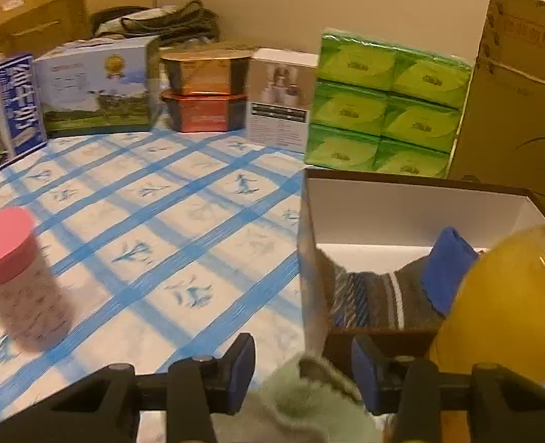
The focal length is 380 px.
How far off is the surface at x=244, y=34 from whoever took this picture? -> Approx. 56.0 in.
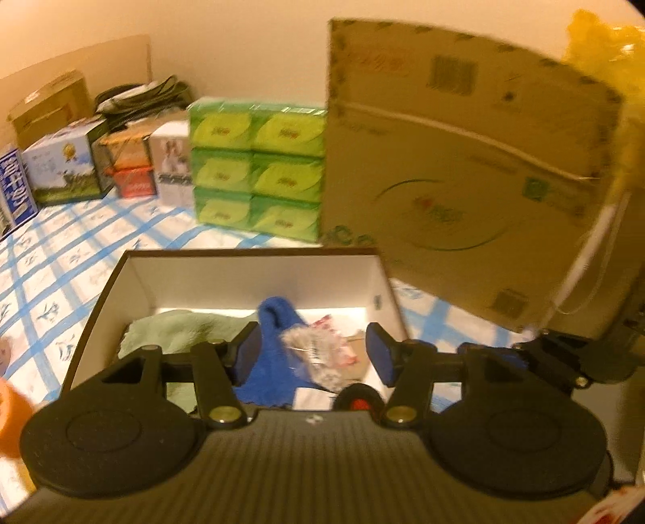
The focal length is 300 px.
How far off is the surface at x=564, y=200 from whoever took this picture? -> Approx. 10.6 in.
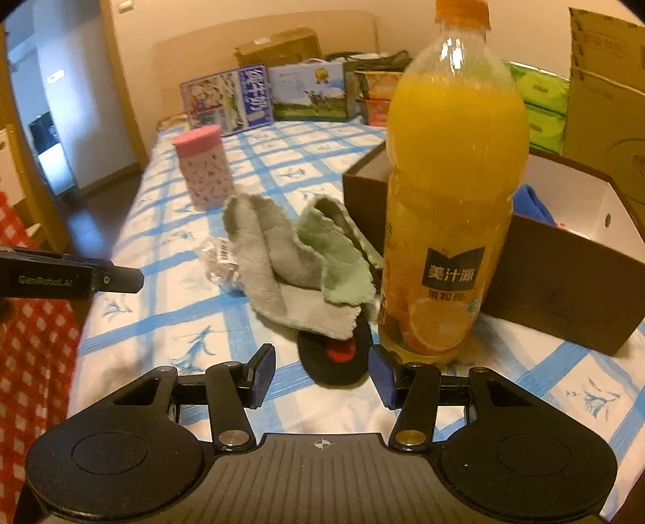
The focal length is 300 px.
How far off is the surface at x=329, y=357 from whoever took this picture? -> Approx. 10.1 in.
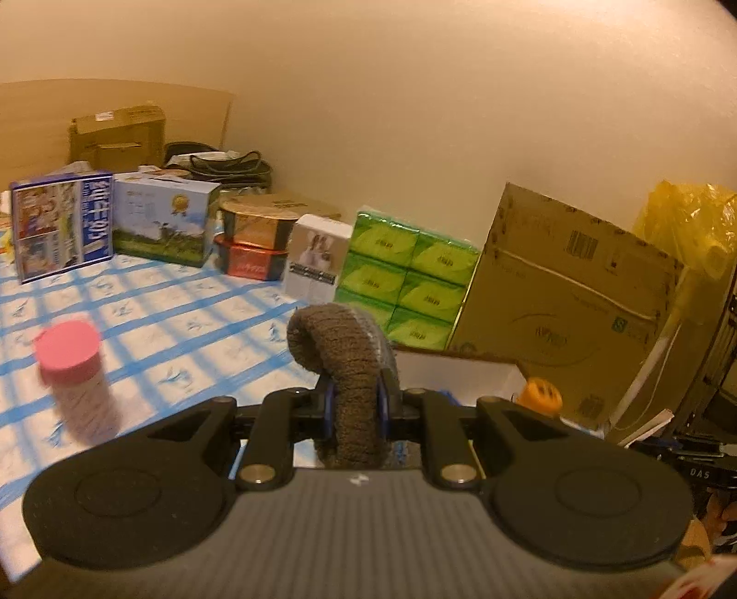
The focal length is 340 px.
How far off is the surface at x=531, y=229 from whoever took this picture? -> Approx. 22.7 in.
